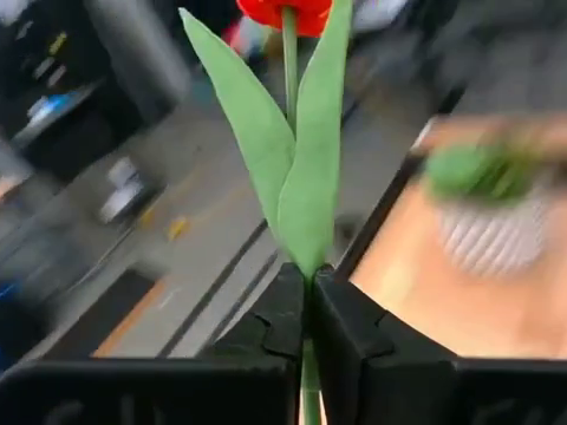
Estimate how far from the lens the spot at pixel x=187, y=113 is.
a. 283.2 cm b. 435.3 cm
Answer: b
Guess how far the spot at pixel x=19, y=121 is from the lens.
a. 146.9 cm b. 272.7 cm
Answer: b
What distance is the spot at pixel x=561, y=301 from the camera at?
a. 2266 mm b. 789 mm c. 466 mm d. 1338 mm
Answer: c
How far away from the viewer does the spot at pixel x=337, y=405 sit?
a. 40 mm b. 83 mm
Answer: b
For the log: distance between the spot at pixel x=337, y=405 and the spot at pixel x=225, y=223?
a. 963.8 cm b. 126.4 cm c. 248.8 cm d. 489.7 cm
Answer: c
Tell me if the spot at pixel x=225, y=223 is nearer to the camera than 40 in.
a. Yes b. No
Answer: b
